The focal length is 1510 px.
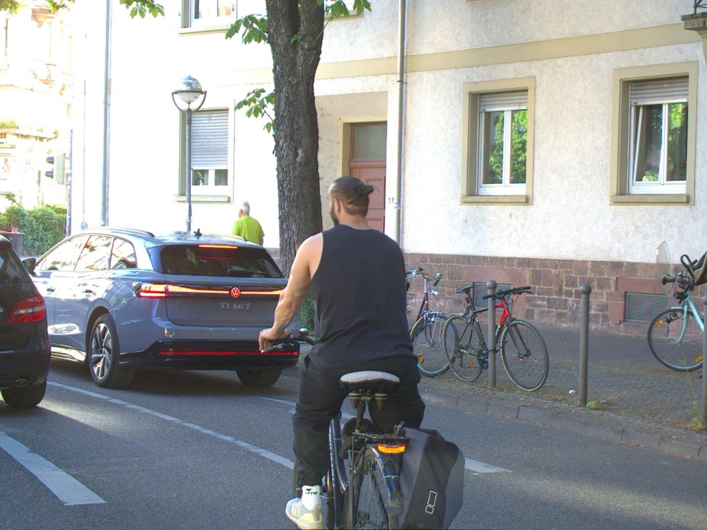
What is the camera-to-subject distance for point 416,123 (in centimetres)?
2356

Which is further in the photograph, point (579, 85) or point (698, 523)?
point (579, 85)

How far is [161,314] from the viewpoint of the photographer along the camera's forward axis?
1380 centimetres

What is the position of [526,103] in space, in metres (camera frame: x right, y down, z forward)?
(2.52, -2.35, 22.08)

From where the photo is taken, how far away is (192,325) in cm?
1382

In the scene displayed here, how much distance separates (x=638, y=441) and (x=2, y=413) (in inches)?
201

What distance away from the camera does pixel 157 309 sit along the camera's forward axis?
45.4 ft

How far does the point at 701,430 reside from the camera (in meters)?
11.6

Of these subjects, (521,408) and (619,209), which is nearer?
(521,408)

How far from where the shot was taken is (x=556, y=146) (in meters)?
21.4

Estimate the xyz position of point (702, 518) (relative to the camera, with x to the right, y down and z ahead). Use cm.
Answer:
(197, 142, 855)

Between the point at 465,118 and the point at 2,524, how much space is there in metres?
15.6

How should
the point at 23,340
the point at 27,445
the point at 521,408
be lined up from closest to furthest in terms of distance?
the point at 27,445 < the point at 23,340 < the point at 521,408

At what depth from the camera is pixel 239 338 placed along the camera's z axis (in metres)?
13.9

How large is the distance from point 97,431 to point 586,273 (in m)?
10.7

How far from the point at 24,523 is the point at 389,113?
56.9 ft

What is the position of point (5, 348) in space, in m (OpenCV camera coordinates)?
(-2.74, 0.65, 11.95)

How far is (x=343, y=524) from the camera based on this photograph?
6.45 metres

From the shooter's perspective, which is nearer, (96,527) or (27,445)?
(96,527)

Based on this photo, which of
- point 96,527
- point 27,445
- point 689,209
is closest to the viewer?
point 96,527

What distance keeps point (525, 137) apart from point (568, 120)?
115 cm

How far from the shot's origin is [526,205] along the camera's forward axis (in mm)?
21807

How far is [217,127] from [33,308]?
15346 millimetres
